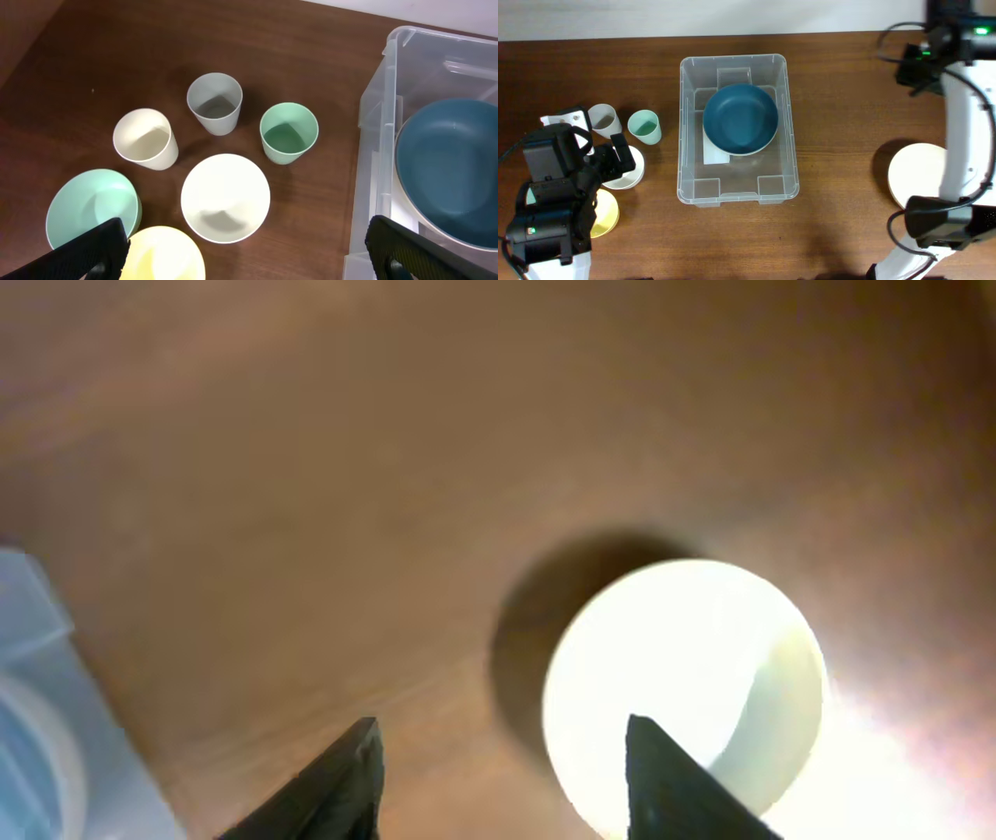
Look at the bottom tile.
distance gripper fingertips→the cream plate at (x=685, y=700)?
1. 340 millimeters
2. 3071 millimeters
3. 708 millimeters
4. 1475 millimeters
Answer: 1.
